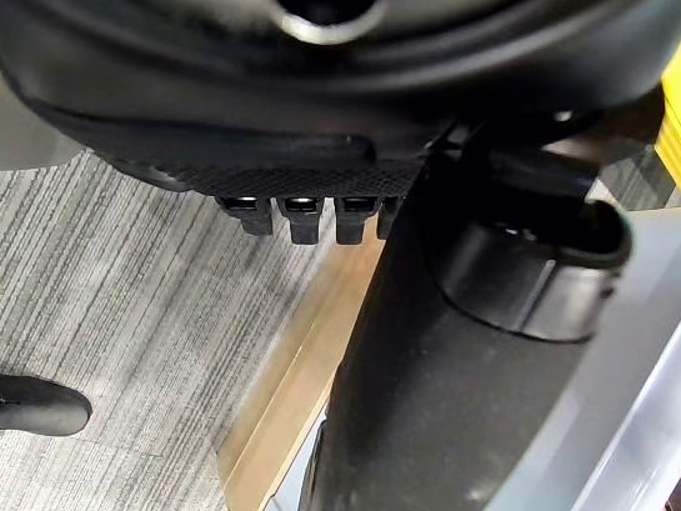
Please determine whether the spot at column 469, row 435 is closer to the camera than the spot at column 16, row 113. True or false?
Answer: True
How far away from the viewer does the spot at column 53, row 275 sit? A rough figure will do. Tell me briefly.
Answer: Around 48 cm.
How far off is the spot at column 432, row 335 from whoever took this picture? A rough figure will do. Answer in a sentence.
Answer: I'd estimate 6 cm.
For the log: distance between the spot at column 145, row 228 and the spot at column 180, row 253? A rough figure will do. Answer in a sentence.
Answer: It's about 5 cm.
